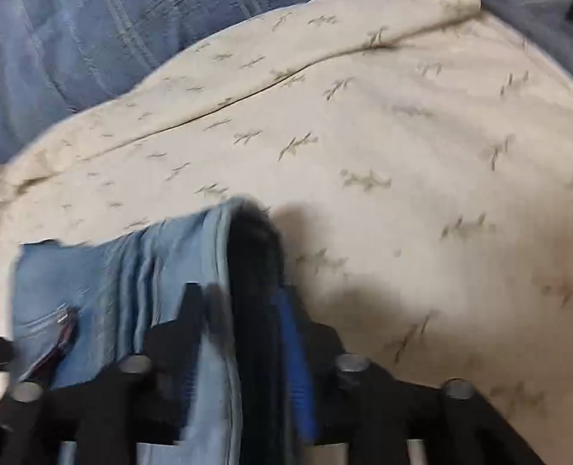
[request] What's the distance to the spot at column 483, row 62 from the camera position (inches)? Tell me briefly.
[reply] It's 7.0 inches away.
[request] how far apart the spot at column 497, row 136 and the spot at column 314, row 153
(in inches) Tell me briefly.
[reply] They're about 3.9 inches apart.
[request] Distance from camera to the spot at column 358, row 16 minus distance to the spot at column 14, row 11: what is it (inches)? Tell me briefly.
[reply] Looks like -5.1 inches.
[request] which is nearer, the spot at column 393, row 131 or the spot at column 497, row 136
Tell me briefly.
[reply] The spot at column 497, row 136 is in front.
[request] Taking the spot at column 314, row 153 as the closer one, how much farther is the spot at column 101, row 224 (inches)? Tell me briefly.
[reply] About 3.2 inches.
